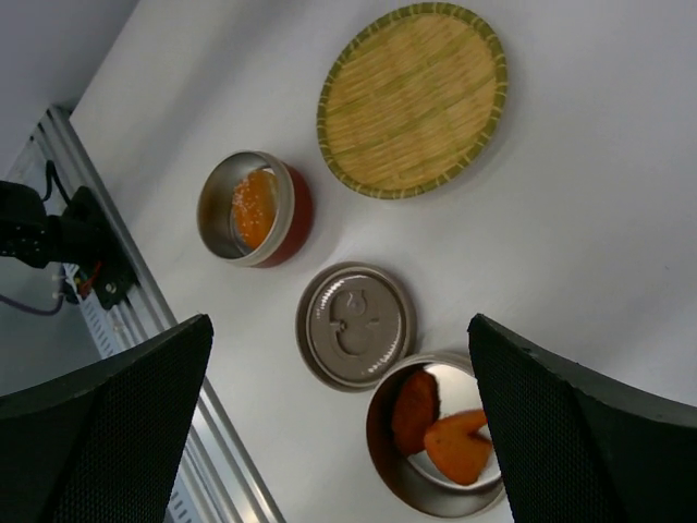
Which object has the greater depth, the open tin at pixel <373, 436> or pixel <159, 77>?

pixel <159, 77>

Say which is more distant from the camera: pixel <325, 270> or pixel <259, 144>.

pixel <259, 144>

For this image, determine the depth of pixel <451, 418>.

roughly 324 mm

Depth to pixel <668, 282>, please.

roughly 285 mm

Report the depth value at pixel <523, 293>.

roughly 330 mm

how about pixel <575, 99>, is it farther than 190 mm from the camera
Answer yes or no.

yes

